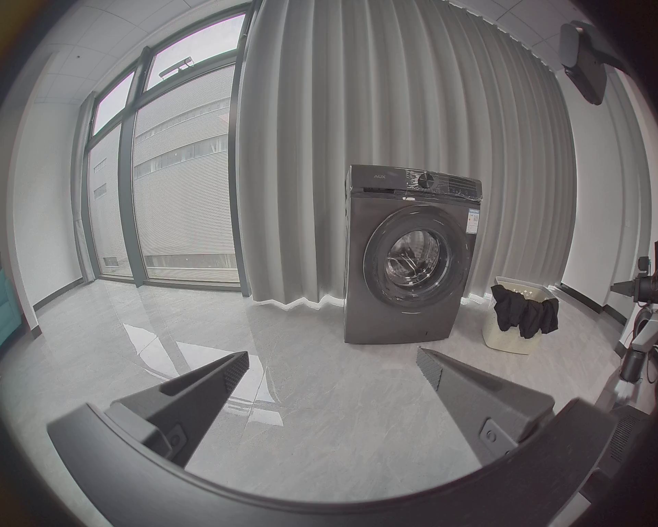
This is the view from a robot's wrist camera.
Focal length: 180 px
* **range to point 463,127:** 81.6 cm
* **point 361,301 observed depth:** 77.9 cm
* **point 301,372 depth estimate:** 70.9 cm
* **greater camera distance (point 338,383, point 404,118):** Point 404,118
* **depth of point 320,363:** 76.6 cm
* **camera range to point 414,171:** 59.9 cm
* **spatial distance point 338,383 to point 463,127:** 165.1 cm
